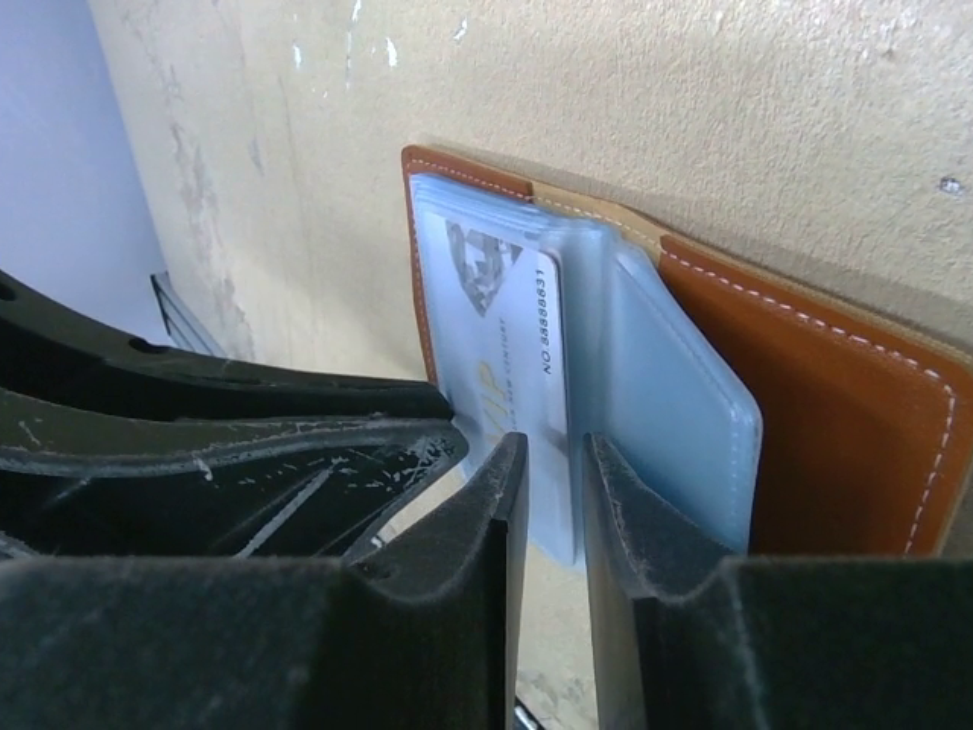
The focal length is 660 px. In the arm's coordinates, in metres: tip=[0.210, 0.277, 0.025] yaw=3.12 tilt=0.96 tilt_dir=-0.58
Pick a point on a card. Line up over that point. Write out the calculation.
Card: pixel (505, 349)
Spot straight below the gripper: (559, 441)
Gap right in the picture ≈ -0.017 m
Gap up in the picture ≈ 0.018 m
Picture right, in the arm's axes = (cos(yaw), sin(yaw)) = (cos(3.12), sin(3.12)) = (-1.000, 0.022)
Picture up, in the arm's axes = (-sin(yaw), cos(yaw)) = (-0.022, -1.000)
Move = gap right · picture right + gap up · picture up = -0.017 · (-1.000, 0.022) + 0.018 · (-0.022, -1.000) = (0.017, -0.018) m
Goal = tip + move = (0.210, 0.277) + (0.017, -0.018) = (0.227, 0.259) m
Length of the move = √(0.017² + (-0.018)²) = 0.025 m
Already lined up (within 0.02 m)? 0.025 ≥ 0.02, so no
